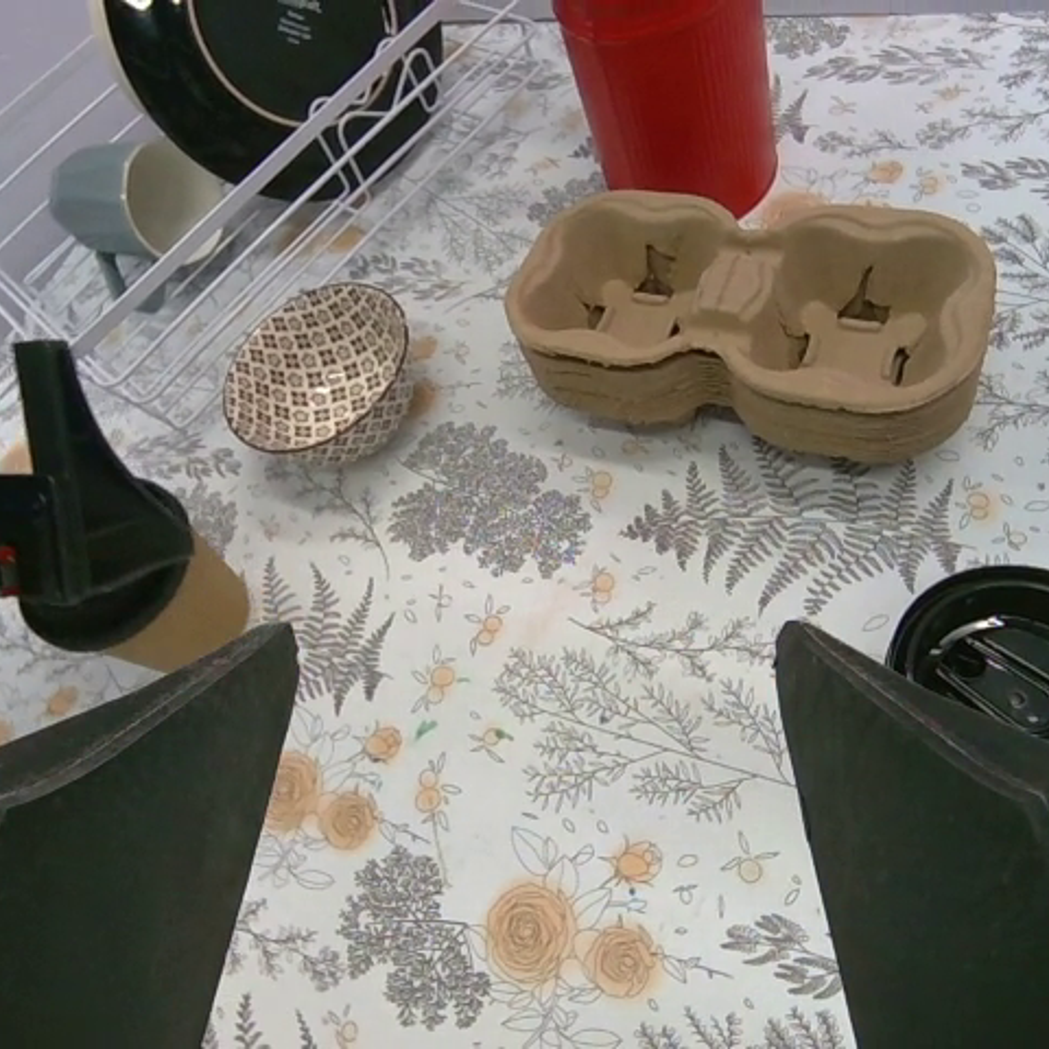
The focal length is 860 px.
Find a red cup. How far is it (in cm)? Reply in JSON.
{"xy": [667, 71], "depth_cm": 43.0}
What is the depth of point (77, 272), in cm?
71.7
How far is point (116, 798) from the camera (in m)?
0.087
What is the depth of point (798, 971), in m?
0.329
